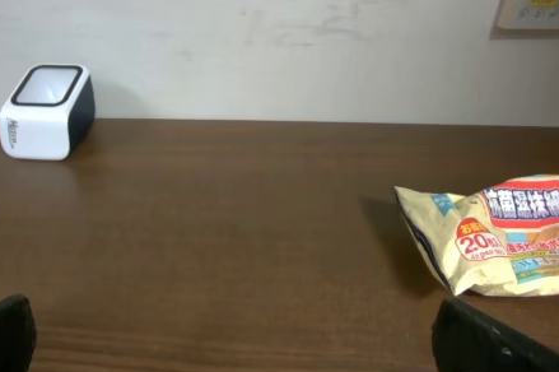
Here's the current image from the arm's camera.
[request] right of the claw: the snack packet?
[reply] yes
[request] Estimate the camera's range to the snack packet. Reply in plain English.
[reply] Estimated at 34.0 centimeters.
